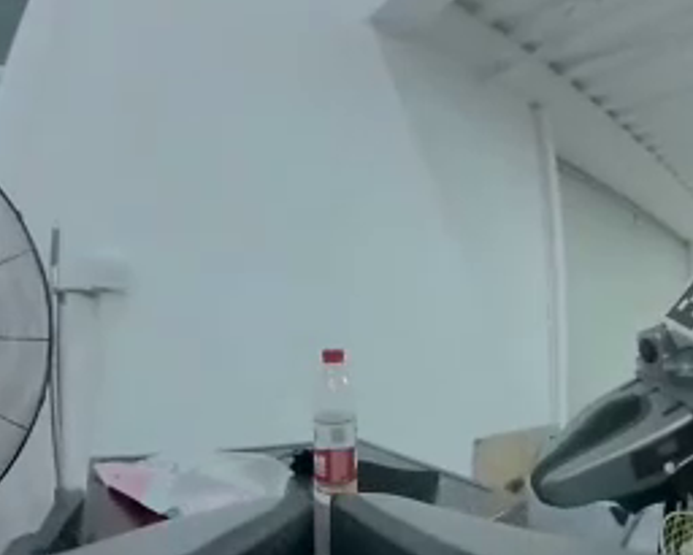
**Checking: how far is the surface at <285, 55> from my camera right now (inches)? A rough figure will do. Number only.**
51

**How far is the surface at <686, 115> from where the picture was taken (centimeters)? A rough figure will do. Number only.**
226

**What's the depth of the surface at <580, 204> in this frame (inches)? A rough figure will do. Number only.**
99

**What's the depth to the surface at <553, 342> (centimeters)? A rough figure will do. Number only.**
188

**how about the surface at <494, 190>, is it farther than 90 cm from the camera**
yes

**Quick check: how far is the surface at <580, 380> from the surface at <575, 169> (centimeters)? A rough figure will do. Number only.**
138

